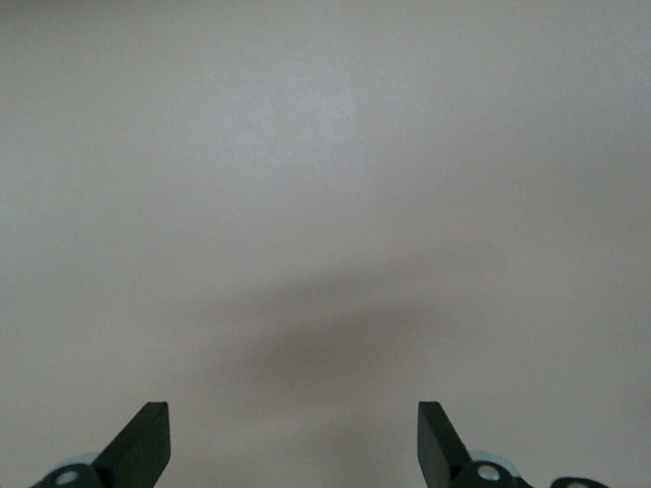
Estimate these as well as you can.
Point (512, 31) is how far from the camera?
55.7 centimetres
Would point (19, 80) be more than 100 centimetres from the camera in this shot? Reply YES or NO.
NO
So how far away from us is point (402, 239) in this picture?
59.0 centimetres
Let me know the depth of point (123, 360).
60.3 centimetres
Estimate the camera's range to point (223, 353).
60.5 centimetres
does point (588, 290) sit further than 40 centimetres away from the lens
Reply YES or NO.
YES
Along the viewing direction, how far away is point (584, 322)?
61.3 centimetres
